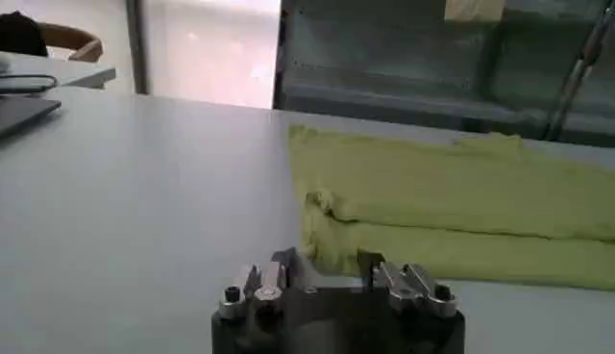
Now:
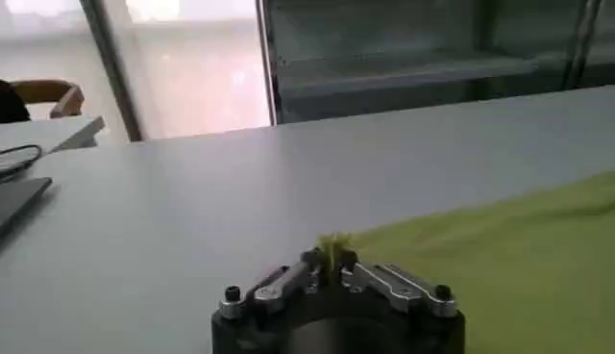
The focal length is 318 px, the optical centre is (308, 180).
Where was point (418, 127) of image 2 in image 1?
[378, 135]
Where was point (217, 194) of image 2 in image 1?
[192, 144]
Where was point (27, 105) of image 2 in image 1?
[48, 46]
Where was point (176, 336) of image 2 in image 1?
[128, 218]
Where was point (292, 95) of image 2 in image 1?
[295, 93]
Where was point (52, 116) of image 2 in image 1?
[69, 59]
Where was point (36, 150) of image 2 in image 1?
[51, 80]
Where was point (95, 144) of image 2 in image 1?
[104, 88]
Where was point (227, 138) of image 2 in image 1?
[216, 108]
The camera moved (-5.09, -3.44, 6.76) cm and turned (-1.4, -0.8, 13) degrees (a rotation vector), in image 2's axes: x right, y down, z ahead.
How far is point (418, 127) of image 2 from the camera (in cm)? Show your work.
Match in image 1: (378, 135)
Lens distortion: small
With the camera's turn undone = (378, 135) rotated by (1.4, 0.8, -13) degrees = (370, 112)
Parallax in x = 370 − 418 = -48 px
Pixels from centre = 370 − 308 = 62 px
Depth = (focal length × move right − pixels from centre × move ahead) ÷ parallax = (318 × (-5.09) − 62 × 6.76) ÷ (-48) = (-1618.62 − 419.12) ÷ (-48) = -2037.74 ÷ (-48) = 42.5 cm
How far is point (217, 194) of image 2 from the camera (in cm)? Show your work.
Match in image 1: (192, 144)
Lens distortion: small
With the camera's turn undone = (192, 144) rotated by (1.4, 0.8, -13) degrees = (191, 163)
Parallax in y = 163 − 194 = -31 px
Pixels from centre = 163 − 180 = -17 px
Depth = (focal length × move down − pixels from centre × move ahead) ÷ parallax = (318 × (-3.44) − (-17) × 6.76) ÷ (-31) = (-1093.92 − (-114.92)) ÷ (-31) = -979 ÷ (-31) = 31.6 cm
